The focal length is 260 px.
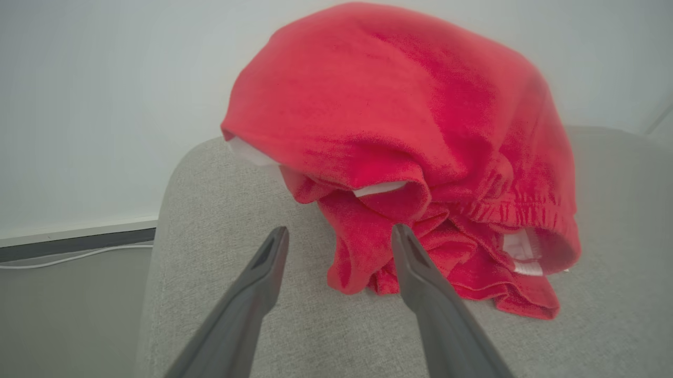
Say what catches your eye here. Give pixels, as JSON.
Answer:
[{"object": "clothing", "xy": [399, 121]}]

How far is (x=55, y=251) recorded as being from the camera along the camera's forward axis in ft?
1.790

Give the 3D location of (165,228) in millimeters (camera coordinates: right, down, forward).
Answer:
(-152, 18, 231)

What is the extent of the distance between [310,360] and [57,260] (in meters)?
0.709

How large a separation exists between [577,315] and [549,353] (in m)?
0.038

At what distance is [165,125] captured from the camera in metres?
0.471

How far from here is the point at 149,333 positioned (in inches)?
6.67

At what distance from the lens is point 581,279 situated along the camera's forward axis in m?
0.176

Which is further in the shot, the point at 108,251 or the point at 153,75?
the point at 108,251

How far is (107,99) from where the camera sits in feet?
1.354

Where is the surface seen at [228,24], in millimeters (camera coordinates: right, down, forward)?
(-163, -283, 392)

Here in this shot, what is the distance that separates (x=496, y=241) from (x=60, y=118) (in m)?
0.627

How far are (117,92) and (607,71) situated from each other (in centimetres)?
98.9

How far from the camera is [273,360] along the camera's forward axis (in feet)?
0.459

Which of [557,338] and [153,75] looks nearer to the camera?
[557,338]

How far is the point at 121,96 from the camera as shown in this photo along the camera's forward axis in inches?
16.42

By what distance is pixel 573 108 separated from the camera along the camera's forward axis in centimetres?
58.3

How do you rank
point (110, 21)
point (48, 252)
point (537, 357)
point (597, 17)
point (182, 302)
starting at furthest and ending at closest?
point (48, 252)
point (597, 17)
point (110, 21)
point (182, 302)
point (537, 357)
